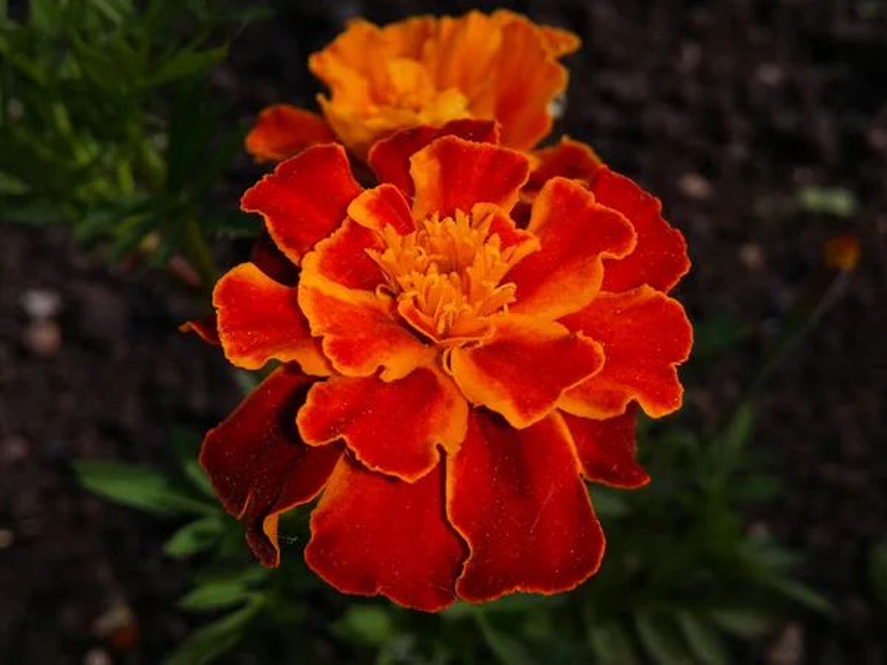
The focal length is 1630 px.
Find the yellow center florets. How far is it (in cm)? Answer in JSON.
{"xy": [448, 274], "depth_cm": 16.3}
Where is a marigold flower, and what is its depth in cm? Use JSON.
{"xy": [445, 365], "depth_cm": 16.0}
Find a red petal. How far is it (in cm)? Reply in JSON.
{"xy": [266, 460], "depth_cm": 16.3}
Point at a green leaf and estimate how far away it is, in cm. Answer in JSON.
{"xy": [135, 488], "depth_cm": 22.0}
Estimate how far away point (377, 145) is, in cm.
17.1
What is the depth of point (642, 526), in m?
0.269
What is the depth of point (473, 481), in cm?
16.0
